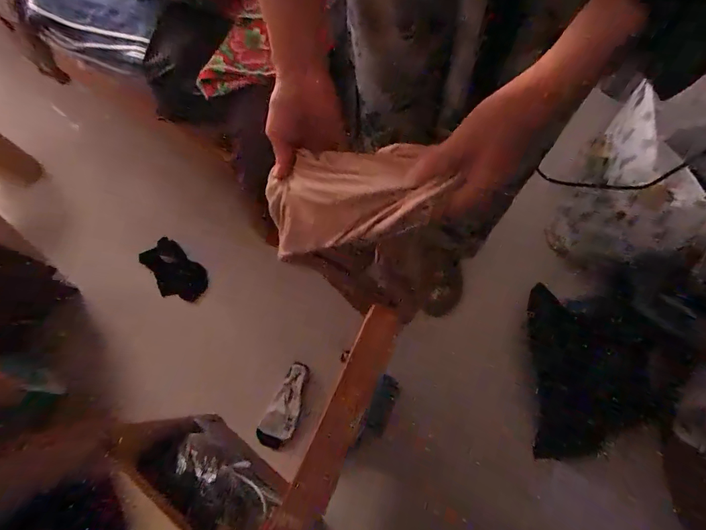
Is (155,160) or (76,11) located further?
(155,160)

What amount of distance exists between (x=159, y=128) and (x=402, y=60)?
6.963 feet

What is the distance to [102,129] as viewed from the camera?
1852 mm

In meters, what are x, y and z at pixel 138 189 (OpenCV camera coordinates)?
(-1.064, -0.374, 1.886)

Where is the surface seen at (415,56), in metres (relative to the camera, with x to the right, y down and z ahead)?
(0.061, -0.203, 0.371)

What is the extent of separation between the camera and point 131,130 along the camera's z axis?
1.999 m

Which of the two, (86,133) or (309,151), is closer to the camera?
(309,151)

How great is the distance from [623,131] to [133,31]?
943 mm

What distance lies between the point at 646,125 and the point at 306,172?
0.731m

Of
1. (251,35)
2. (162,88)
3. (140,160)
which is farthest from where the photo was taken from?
(140,160)

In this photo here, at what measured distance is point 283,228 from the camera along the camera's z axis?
45.8cm

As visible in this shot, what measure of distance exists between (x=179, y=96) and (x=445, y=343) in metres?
0.892

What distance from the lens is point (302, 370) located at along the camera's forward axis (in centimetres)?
90.3

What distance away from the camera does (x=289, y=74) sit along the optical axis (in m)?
0.381

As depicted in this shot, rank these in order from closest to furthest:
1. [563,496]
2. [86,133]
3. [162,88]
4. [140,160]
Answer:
[563,496] < [162,88] < [86,133] < [140,160]

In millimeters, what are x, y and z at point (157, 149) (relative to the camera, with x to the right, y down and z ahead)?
(-1070, -629, 2079)

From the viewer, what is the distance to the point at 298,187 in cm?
41.3

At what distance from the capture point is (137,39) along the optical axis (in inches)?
24.00

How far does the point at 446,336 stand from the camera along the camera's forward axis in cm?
74.8

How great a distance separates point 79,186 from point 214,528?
1.603m

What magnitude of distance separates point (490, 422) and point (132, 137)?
7.047ft

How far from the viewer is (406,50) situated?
371mm

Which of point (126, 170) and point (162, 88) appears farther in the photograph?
point (126, 170)
